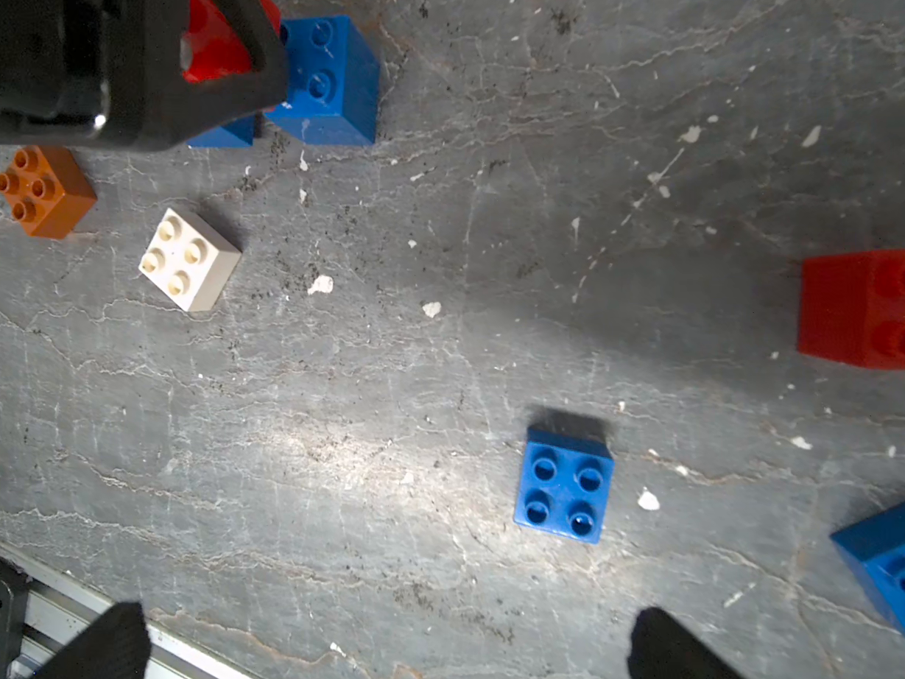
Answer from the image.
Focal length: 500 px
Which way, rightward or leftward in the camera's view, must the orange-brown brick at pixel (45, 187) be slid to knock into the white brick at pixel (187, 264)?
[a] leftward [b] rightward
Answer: [b]
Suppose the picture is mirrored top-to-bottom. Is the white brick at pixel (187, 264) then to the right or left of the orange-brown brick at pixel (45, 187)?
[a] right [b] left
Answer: [a]
